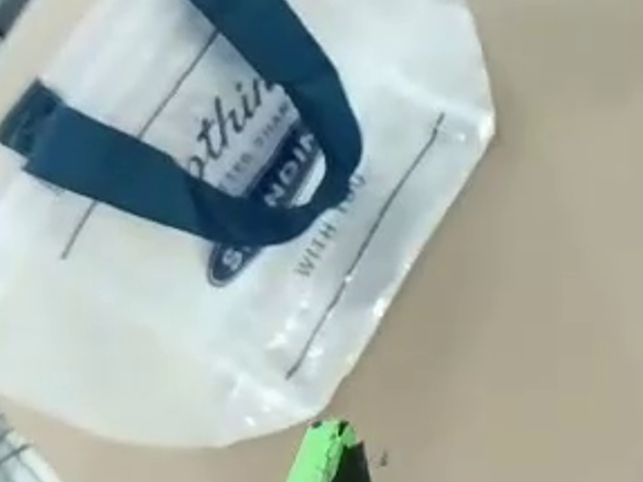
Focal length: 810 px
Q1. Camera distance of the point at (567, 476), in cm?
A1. The point at (567, 476) appears at a camera distance of 45.1 cm.

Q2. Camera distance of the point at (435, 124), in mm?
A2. Relative to the camera, the point at (435, 124) sits at a depth of 556 mm.

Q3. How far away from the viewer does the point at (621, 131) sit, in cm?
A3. The z-distance from the camera to the point at (621, 131) is 50.1 cm.

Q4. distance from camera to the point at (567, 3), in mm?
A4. Seen from the camera, the point at (567, 3) lies at a depth of 551 mm.

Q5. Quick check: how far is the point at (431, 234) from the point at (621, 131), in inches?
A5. From the point at (431, 234) to the point at (621, 131) it is 5.7 in.

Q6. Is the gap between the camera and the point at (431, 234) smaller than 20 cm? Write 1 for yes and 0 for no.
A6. 0

